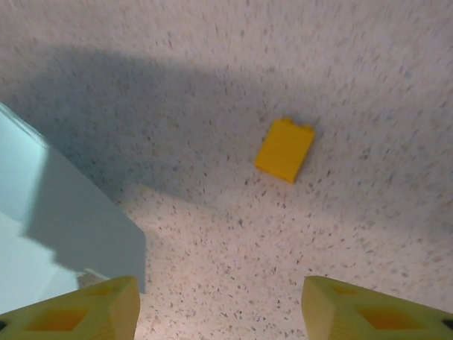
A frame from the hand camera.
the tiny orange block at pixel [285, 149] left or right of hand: Right.
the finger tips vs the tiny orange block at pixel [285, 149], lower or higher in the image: Lower.
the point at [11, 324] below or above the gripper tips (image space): Below.
